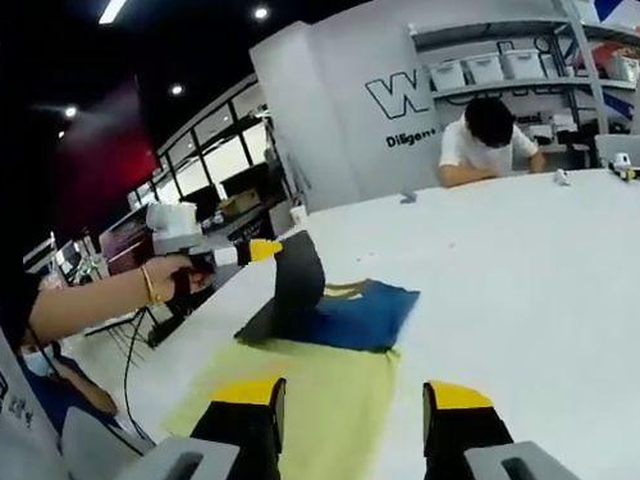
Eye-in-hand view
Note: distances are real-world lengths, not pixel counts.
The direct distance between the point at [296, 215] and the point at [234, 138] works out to 3.3 m.
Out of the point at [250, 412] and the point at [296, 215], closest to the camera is the point at [250, 412].
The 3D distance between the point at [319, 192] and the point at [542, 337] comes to 2.8 m.
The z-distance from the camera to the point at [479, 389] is 0.2 m.
